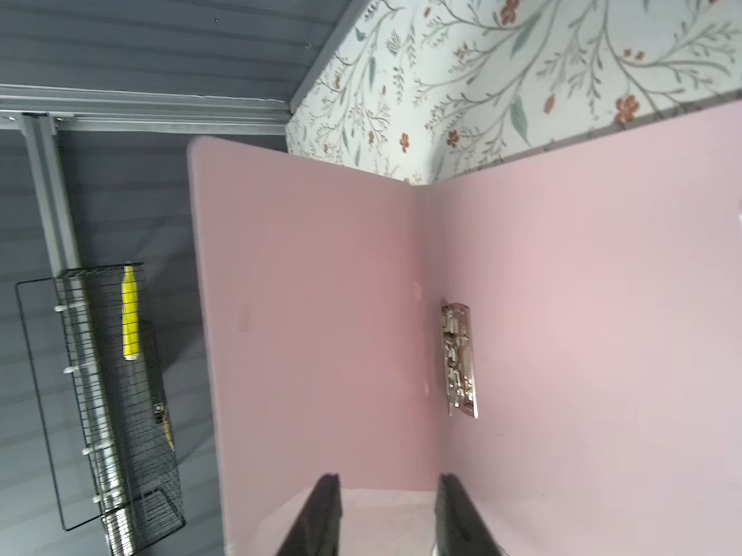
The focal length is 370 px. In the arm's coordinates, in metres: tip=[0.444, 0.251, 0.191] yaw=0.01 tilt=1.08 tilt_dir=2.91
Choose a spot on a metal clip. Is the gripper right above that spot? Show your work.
Metal clip: pixel (453, 313)
Spot straight below the gripper: (702, 347)
Offset right in the picture ~ -0.181 m
Offset up in the picture ~ -0.037 m, ignoring height (the point only appears above the landing spot because of the viewpoint)
Picture right, in the arm's axes = (cos(yaw), sin(yaw)) = (cos(0.01), sin(0.01)) = (1.000, 0.010)
Picture up, in the arm's axes = (-sin(yaw), cos(yaw)) = (-0.010, 1.000)
Move = offset right * picture right + offset up * picture up = -0.181 * (1.000, 0.010) + (-0.037) * (-0.010, 1.000) = (-0.181, -0.039) m
Target = tip + move = (0.444, 0.251) + (-0.181, -0.039) = (0.263, 0.212) m
Length of the move = sqrt((-0.181)**2 + (-0.039)**2) = 0.185 m
Lined up (within 0.02 m)? 0.185 >= 0.02, so no
